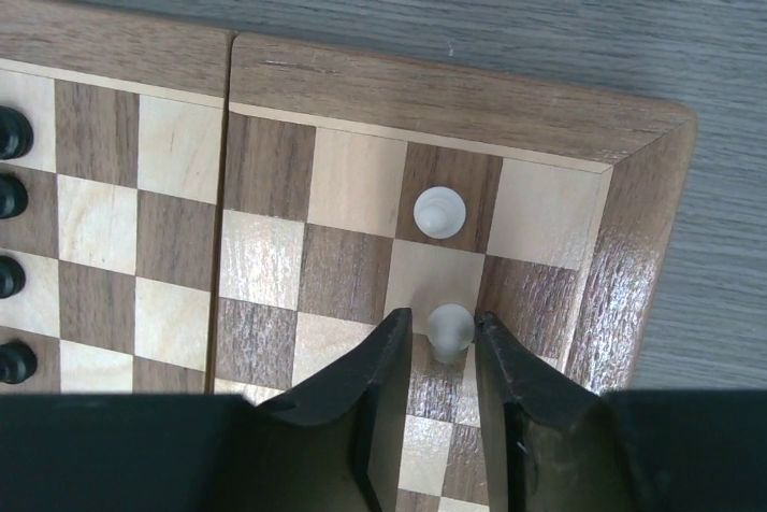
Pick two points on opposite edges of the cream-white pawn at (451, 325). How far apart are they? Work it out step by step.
Real span: about 1.8 cm
Opposite edges: (451, 304), (451, 361)
Apparent span = 361 - 304 = 57 px
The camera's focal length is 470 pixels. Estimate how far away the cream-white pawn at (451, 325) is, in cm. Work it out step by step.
Distance = focal length * real span / apparent span = 470 * 1.8 / 57 = 14.8 cm
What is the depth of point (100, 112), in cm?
15.1
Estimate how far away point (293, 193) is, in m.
0.150
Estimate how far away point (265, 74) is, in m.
0.143
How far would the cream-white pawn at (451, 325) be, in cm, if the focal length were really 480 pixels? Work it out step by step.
Distance = focal length * real span / apparent span = 480 * 1.8 / 57 = 15.2 cm
